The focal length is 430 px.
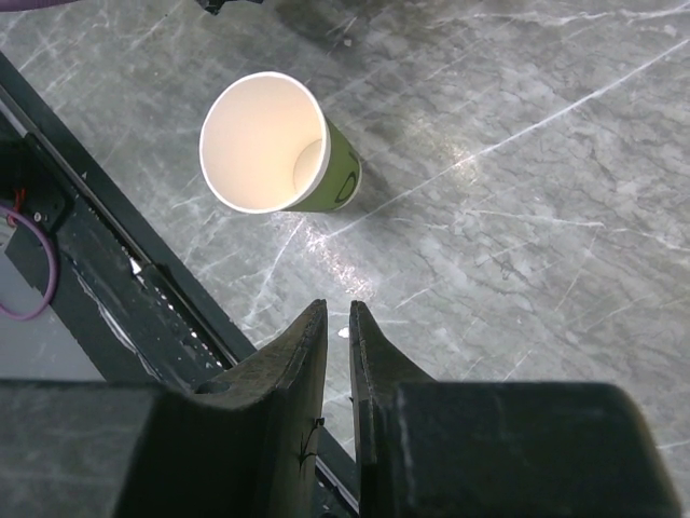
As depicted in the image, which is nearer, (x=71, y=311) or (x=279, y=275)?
(x=279, y=275)

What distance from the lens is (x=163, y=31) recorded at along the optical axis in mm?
427

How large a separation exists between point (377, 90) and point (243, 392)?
0.32m

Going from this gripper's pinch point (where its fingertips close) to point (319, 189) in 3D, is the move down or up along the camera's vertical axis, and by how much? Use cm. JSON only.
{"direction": "up", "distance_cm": 6.1}

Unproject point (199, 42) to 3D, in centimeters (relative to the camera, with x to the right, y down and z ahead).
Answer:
(-15.0, -20.9, 41.1)

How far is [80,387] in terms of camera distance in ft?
0.11

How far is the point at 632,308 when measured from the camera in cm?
28.5

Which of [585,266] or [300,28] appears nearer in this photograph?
[585,266]

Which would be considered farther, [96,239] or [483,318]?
[96,239]

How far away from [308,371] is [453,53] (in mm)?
305

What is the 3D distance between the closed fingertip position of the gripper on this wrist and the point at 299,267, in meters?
0.23

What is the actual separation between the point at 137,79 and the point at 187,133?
0.09 m

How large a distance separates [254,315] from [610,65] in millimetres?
340

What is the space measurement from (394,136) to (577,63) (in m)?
0.14

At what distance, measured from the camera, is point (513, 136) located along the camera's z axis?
1.024 ft

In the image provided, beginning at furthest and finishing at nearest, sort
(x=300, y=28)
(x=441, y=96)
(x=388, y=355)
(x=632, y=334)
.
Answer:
(x=300, y=28) → (x=441, y=96) → (x=632, y=334) → (x=388, y=355)

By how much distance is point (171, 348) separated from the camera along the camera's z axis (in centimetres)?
41.5

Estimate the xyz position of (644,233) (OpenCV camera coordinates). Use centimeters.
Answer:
(19.6, -1.5, 28.3)

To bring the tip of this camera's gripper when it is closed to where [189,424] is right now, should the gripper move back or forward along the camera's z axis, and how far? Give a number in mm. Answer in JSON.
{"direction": "back", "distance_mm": 109}

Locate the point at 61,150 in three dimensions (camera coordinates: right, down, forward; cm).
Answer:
(-33.3, -12.1, 47.9)

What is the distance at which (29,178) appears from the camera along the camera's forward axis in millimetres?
477

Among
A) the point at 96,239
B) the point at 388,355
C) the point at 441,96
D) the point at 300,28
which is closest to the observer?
the point at 388,355

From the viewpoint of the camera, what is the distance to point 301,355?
0.313 ft

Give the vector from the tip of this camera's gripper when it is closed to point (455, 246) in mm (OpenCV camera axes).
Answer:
(84, -26, 176)

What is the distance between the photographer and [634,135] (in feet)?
0.94

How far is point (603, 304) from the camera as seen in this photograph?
0.954ft

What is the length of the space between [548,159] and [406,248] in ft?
0.40
